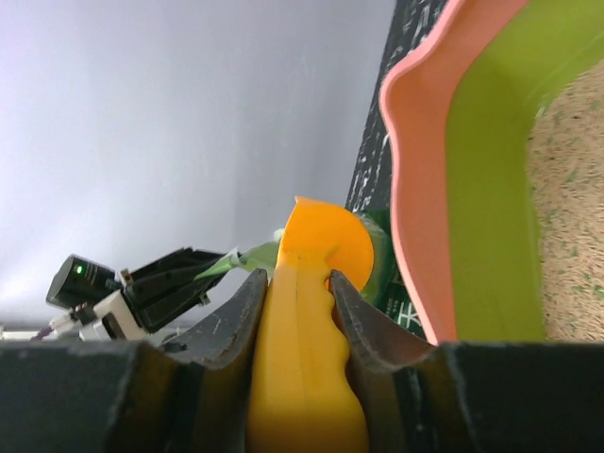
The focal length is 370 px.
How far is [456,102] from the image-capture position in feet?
1.08

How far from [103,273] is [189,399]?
1.516ft

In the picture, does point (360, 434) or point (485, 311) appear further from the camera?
point (485, 311)

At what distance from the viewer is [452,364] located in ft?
0.14

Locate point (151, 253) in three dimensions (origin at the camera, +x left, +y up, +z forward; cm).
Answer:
(37.5, -5.6, 89.6)

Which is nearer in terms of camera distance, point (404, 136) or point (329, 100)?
point (404, 136)

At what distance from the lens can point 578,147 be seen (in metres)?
0.29

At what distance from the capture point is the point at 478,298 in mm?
312

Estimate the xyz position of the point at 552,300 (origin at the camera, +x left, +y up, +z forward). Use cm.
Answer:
(-20.6, -5.8, 30.5)

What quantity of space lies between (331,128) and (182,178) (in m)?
0.34

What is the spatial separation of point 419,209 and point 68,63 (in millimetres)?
685

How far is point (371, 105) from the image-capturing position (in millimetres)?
731

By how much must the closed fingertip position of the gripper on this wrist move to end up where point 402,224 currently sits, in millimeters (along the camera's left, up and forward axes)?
(-78, 24, 142)

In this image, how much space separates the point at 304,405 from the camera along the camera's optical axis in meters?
0.07

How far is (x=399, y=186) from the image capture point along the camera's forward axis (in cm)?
29.6

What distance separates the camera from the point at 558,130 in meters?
0.31

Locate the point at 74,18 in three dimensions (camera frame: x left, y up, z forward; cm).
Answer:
(39.1, 35.8, 61.7)

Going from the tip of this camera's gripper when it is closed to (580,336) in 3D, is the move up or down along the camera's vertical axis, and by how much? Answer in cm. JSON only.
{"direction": "down", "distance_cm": 6.0}

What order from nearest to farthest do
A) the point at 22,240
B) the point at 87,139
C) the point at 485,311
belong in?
the point at 485,311
the point at 87,139
the point at 22,240

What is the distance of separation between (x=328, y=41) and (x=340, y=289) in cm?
69.1

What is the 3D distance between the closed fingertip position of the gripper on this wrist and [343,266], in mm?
24

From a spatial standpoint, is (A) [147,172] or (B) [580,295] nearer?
(B) [580,295]

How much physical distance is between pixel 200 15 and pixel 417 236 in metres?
0.58

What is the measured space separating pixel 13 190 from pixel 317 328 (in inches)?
35.98

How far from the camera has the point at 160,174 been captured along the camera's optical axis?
79.0 centimetres

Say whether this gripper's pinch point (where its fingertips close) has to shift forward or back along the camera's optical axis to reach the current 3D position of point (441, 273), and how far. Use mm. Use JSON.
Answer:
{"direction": "forward", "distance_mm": 162}

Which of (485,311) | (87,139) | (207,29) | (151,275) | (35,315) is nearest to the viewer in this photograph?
(485,311)
